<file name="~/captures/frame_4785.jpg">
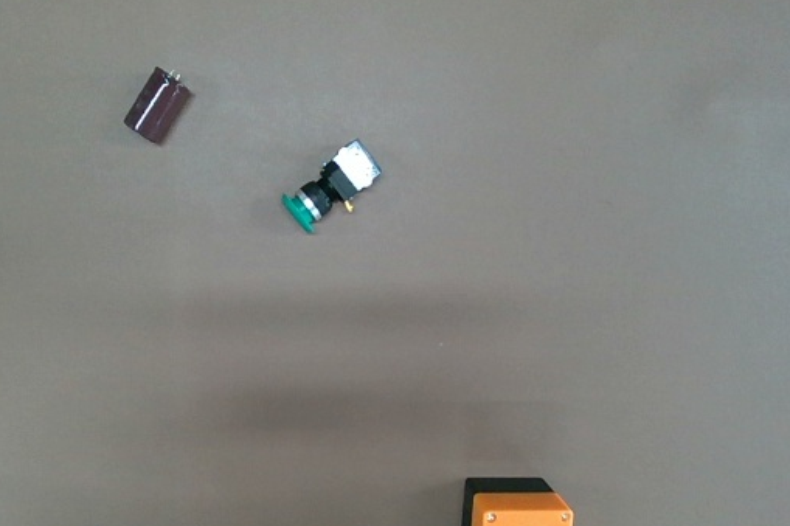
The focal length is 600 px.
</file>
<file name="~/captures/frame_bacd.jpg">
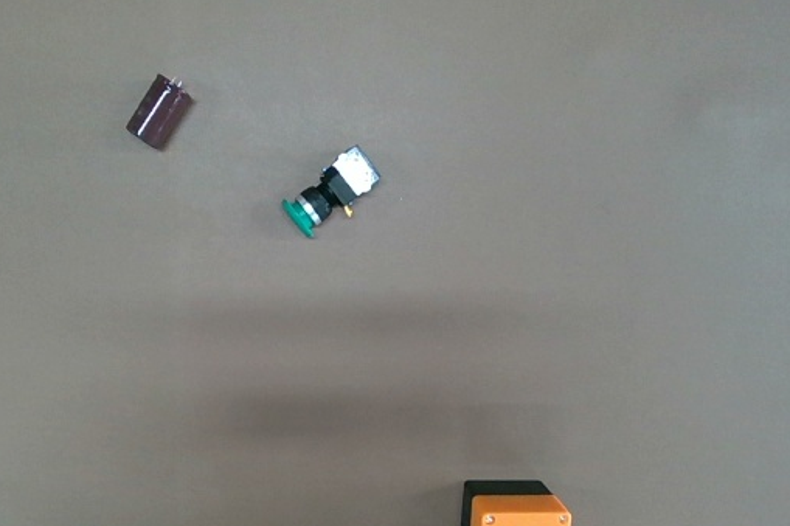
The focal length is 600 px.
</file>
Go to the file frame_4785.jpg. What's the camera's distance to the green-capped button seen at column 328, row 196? 487mm.
